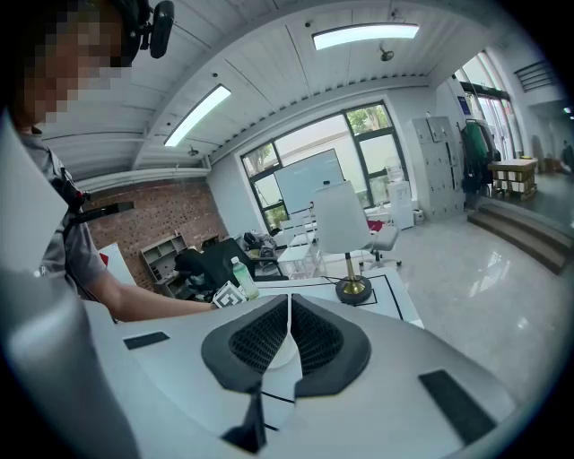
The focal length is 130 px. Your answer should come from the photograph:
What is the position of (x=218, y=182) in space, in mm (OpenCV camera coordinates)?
(-1860, -1256, 3277)

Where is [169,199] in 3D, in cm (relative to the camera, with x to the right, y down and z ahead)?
(-250.3, -63.1, 227.3)

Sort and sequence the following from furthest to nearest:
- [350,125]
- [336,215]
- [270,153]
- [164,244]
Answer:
[270,153], [350,125], [164,244], [336,215]

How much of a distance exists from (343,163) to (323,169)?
796 mm

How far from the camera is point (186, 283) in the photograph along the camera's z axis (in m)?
1.78

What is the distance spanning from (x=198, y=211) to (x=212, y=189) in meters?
0.81

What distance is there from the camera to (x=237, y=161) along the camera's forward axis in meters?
2.98

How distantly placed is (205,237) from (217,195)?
3.922 ft

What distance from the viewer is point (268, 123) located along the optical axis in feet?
7.67

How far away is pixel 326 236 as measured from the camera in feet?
1.17

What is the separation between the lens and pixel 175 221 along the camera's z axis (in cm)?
233.6

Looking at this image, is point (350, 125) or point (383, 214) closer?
point (383, 214)

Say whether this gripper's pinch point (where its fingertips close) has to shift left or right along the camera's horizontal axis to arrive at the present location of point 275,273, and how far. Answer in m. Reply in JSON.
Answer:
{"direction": "left", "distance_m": 0.208}

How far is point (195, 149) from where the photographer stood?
2.38 metres

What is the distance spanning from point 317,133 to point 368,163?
1.27 metres

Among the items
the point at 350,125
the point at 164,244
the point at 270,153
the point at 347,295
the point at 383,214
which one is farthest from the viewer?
the point at 270,153

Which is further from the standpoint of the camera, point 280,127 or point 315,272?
point 280,127

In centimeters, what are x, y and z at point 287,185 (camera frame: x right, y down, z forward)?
(-1.1, -82.9, 245.8)

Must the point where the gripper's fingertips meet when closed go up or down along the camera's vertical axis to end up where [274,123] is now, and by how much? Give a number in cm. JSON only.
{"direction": "up", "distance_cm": 219.7}

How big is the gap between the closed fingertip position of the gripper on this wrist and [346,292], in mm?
422

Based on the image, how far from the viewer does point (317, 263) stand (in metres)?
2.16

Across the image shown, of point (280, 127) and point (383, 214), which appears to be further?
point (280, 127)

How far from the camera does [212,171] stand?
321.3cm

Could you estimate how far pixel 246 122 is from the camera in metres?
2.23

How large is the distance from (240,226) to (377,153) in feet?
12.08

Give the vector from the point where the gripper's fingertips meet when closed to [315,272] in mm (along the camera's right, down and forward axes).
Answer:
(425, 618, 1897)

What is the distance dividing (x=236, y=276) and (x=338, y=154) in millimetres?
2998
